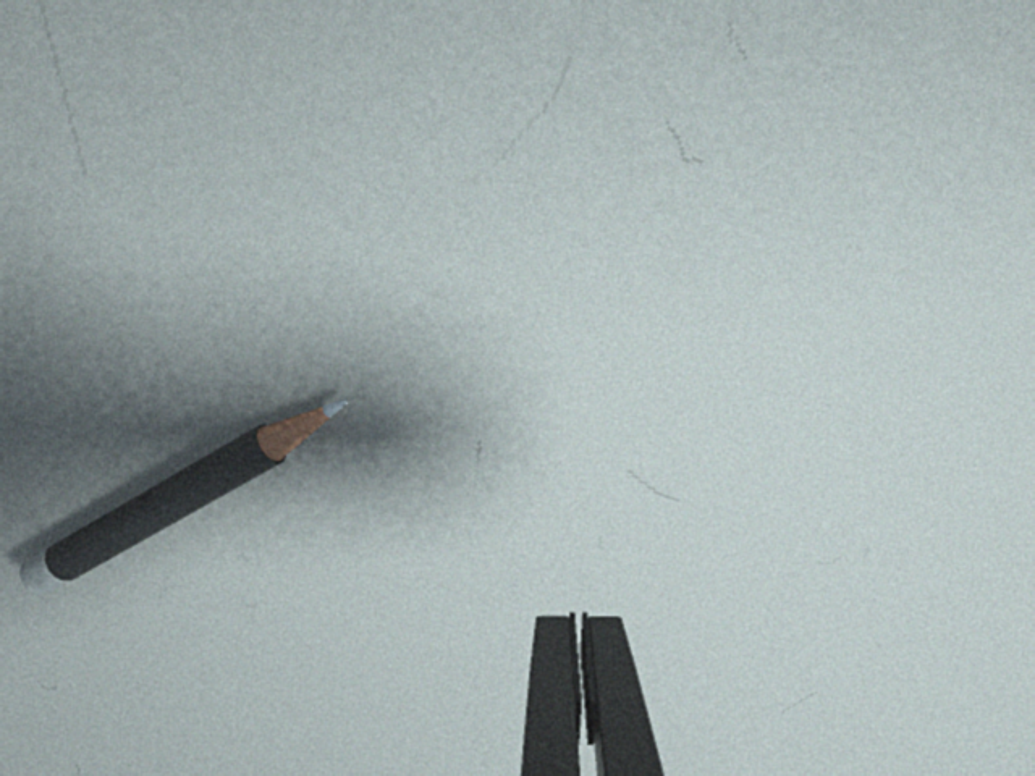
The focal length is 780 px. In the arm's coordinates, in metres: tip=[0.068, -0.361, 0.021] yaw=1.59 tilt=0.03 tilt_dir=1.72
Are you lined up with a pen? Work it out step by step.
Pen: at (170, 500)
Where the gripper would land: (555, 453)
Offset right in the picture: about -0.086 m
Offset up in the picture: about -0.006 m
Picture right, in the arm's axes = (cos(yaw), sin(yaw)) = (cos(1.59), sin(1.59)) = (-0.019, 1.000)
Picture up, in the arm's axes = (-sin(yaw), cos(yaw)) = (-1.000, -0.019)
Move = offset right * picture right + offset up * picture up = -0.086 * (-0.019, 1.000) + (-0.006) * (-1.000, -0.019) = (0.008, -0.086) m
Target = tip + move = (0.068, -0.361) + (0.008, -0.086) = (0.076, -0.447) m
Length of the move = sqrt(0.008^2 + (-0.086)^2) = 0.086 m
Lined up (within 0.02 m)? 0.086 >= 0.02, so no
